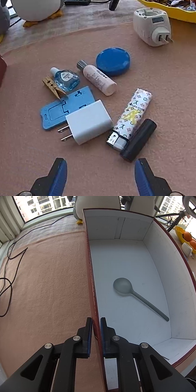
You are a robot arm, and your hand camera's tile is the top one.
Operator: Does a 11 millimeters opening suffice to grasp the patterned lighter at 132,118 across its width?
Robot: No.
Operator: Depth reading at the eye-drop bottle at 65,79? Measure in millimeters. Digits only.
Robot: 239
Operator: So which is further, the white charger at 87,125 or the blue lid at 113,60?
Robot: blue lid
